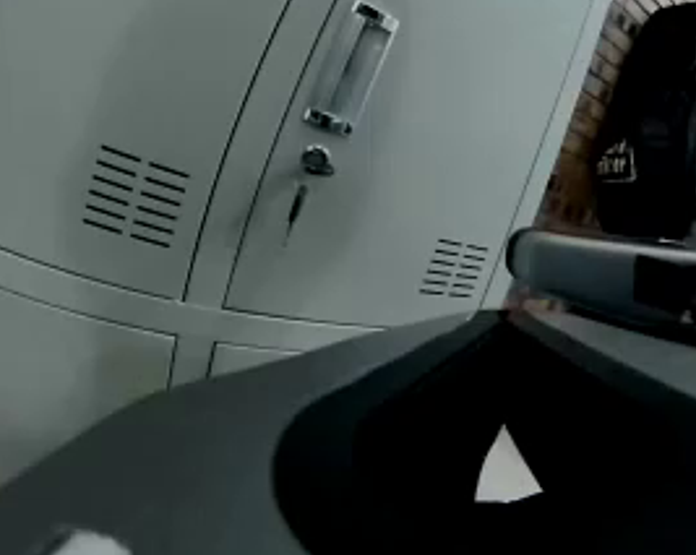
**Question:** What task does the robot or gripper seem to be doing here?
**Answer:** It seems to be approaching a metal locker, perhaps to open or close one of its doors.

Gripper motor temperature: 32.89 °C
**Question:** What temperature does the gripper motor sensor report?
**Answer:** The gripper motor sensor reports 32.89 °C.

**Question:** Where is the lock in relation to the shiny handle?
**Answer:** Just below the handle

**Question:** Please tell me the depth of pixel [619, 264] as seen from the camera. Give it in mm. Return JSON.
**Answer:** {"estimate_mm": 126}

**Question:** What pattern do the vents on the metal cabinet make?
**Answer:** They are short, dark parallel slots arranged in two columns.

